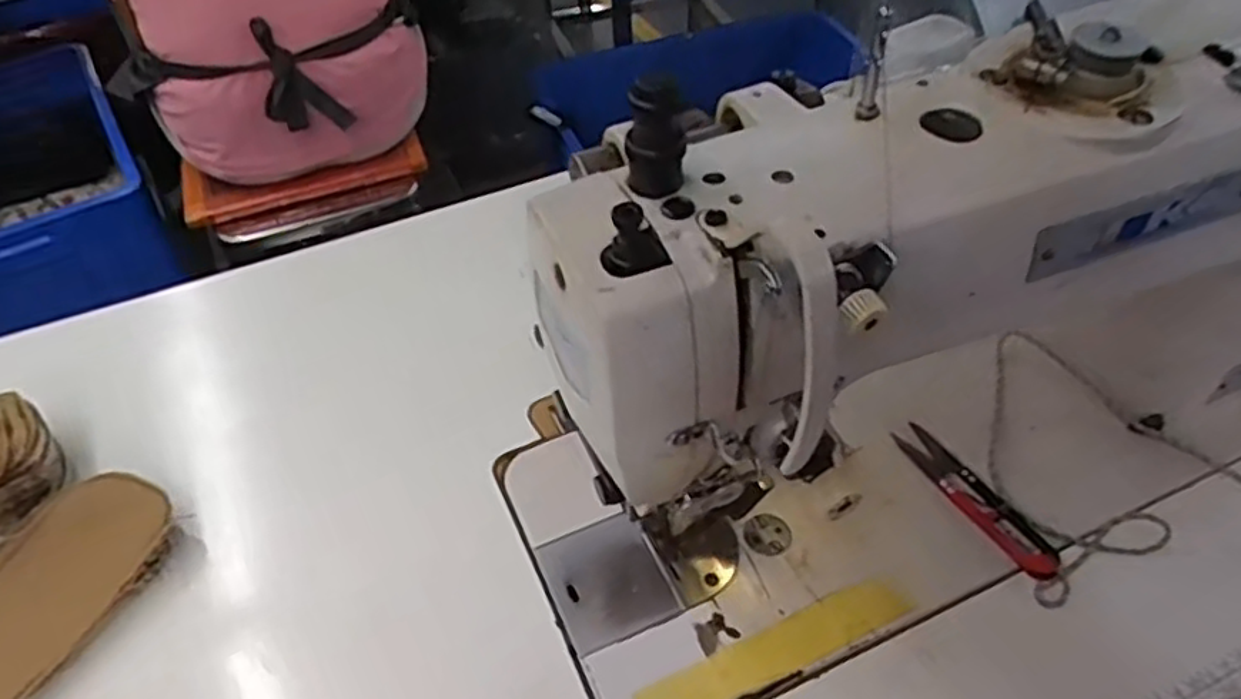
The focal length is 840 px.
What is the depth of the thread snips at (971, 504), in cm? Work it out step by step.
Edges: (908, 424), (1059, 569)
True size ≈ 11.5 cm
Apparent size = √((1059 − 908)² + (569 − 424)²) = 209 px
Depth = focal length × true size ÷ apparent size = 840 × 11.5 ÷ 209 = 46.2 cm
